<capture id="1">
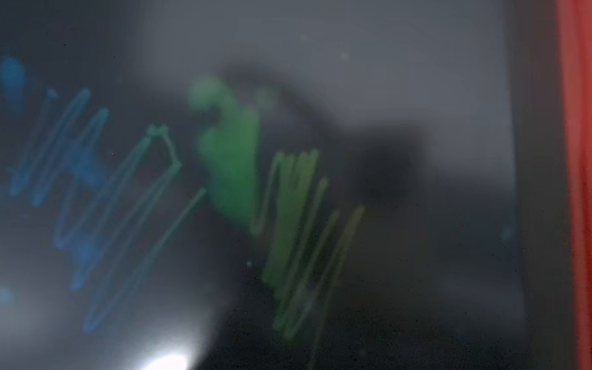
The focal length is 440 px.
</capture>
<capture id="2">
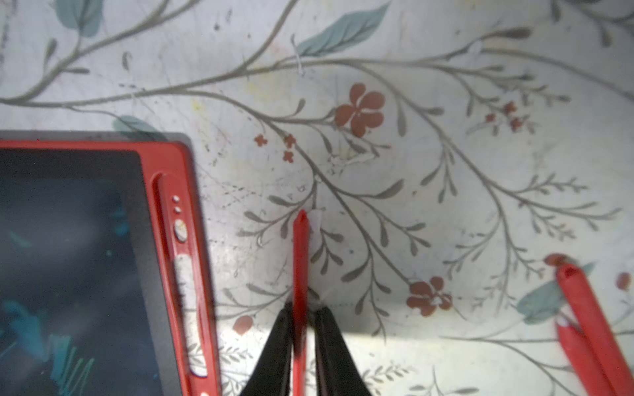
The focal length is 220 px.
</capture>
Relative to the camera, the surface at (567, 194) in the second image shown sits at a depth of 8.0 cm.
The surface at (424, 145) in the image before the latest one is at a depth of 8.5 cm.
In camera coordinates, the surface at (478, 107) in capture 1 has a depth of 8.3 cm.
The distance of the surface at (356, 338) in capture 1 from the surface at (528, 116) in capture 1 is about 5.1 cm.
